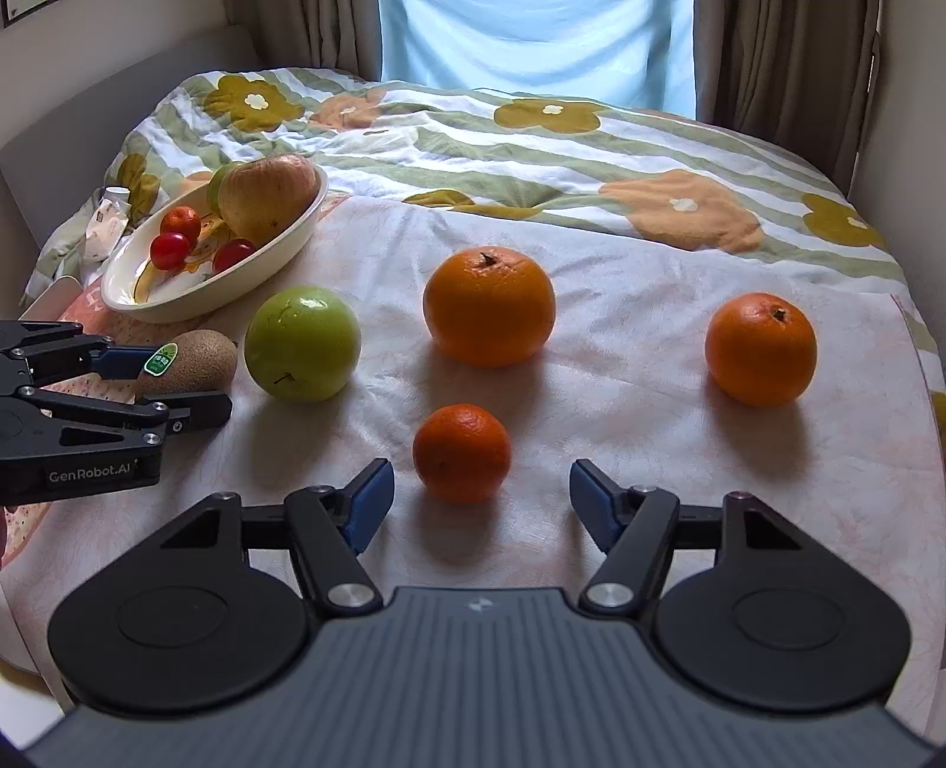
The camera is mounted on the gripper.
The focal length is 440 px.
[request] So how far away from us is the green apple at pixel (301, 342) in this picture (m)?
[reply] The green apple at pixel (301, 342) appears at a camera distance of 0.172m.
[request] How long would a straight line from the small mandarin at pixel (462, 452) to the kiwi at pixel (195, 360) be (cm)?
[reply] Between the small mandarin at pixel (462, 452) and the kiwi at pixel (195, 360), the distance is 13.9cm.
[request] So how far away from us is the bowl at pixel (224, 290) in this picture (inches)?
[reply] The distance between the lens and the bowl at pixel (224, 290) is 9.0in.
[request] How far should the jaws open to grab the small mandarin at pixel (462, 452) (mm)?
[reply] The width across the small mandarin at pixel (462, 452) works out to 35mm.
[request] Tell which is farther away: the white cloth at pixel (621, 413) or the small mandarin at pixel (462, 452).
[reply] Measured from the camera, the farther of the white cloth at pixel (621, 413) and the small mandarin at pixel (462, 452) is the white cloth.
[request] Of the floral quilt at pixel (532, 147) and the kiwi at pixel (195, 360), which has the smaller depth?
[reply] Comparing how far the floral quilt at pixel (532, 147) and the kiwi at pixel (195, 360) are from the camera, the nearer is the kiwi.
